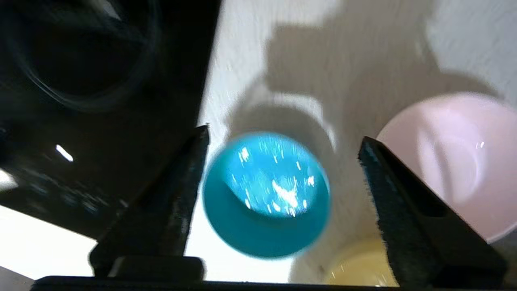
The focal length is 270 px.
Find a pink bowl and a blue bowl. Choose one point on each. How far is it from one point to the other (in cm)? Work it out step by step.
Pink bowl: at (452, 162), depth: about 24.0 cm
Blue bowl: at (266, 198), depth: about 27.2 cm
Offset across the image: about 17.5 cm
Depth offset = 27.2 - 24.0 = 3.2 cm
Distance = sqrt(offset across the image^2 + depth offset^2) = sqrt(17.5^2 + 3.2^2) = 17.8 cm
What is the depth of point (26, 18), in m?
0.283
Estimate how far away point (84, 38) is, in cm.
27.9
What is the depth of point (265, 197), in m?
0.272
